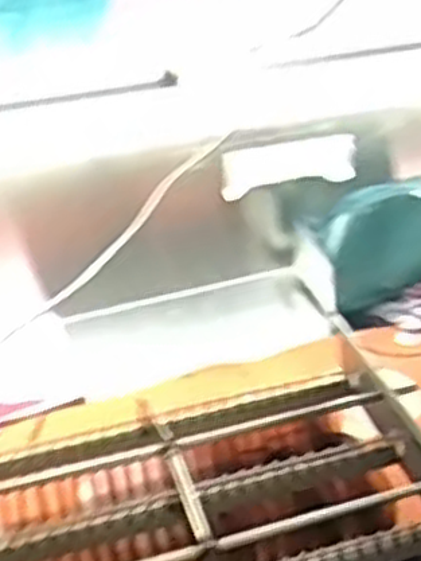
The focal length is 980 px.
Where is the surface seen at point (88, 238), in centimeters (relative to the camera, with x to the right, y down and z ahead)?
(-11.4, -3.8, 93.6)

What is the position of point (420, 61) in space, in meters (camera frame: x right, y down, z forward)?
(0.255, -0.266, 1.186)

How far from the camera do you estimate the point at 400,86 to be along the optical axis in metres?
1.257

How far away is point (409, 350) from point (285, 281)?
0.527 ft

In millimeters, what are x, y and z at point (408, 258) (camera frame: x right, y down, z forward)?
(186, -20, 908)

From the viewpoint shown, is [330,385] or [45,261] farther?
[45,261]

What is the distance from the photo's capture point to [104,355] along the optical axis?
3.012 feet

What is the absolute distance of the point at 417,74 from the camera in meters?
1.209

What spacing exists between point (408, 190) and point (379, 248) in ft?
0.194

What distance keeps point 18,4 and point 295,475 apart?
0.399m

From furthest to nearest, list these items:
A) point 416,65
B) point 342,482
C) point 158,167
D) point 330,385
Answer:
point 416,65 > point 158,167 > point 330,385 > point 342,482

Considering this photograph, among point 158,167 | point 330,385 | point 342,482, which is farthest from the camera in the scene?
point 158,167

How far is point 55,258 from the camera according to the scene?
37.18 inches

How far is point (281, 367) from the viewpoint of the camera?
2.727ft

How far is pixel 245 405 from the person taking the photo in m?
0.684

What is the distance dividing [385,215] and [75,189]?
28.4cm

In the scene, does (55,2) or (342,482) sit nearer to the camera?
(342,482)

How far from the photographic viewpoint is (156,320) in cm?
94.3

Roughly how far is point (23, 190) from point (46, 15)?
0.209m

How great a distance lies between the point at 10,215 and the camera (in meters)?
0.925

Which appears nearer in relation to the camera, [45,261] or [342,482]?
[342,482]

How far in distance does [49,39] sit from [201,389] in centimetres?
29.8

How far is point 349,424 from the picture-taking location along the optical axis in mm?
750
